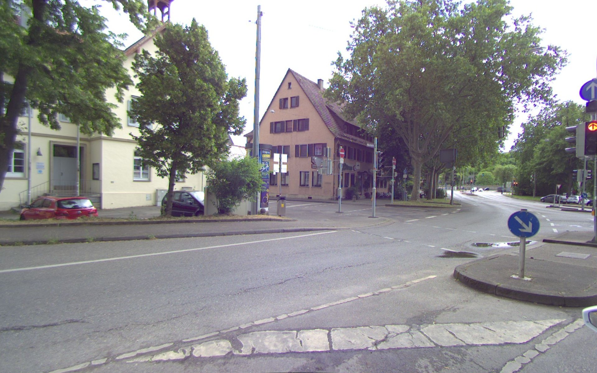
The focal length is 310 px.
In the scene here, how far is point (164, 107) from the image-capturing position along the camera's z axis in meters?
10.0

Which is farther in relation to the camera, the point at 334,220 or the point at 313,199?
the point at 313,199

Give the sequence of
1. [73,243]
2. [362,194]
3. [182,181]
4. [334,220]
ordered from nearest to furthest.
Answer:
1. [73,243]
2. [334,220]
3. [182,181]
4. [362,194]

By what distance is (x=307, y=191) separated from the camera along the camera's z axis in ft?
112

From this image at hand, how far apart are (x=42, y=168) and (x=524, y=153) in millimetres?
88750

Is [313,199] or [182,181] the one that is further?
[313,199]

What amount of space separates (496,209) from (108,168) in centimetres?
2744

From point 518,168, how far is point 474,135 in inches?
2067

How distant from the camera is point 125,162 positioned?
21430mm

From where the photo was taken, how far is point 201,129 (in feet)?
34.1

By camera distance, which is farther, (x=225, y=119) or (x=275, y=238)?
(x=225, y=119)

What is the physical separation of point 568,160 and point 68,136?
74784 mm

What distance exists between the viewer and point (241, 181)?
12.3m

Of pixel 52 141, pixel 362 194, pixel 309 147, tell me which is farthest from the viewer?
pixel 362 194

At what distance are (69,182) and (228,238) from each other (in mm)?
19885

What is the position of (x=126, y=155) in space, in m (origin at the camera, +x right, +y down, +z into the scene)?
(-12.22, -2.23, 21.42)

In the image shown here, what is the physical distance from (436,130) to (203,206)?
3261 cm

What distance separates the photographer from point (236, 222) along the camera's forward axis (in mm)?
10630

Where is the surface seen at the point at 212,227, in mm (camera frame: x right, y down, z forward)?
(-2679, 1120, 9312)

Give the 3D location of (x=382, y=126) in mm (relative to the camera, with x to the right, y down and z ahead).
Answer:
(9506, -6954, 35721)

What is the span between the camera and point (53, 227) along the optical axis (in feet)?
26.5

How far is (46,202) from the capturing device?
1190 cm

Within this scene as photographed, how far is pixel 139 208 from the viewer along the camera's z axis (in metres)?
20.4
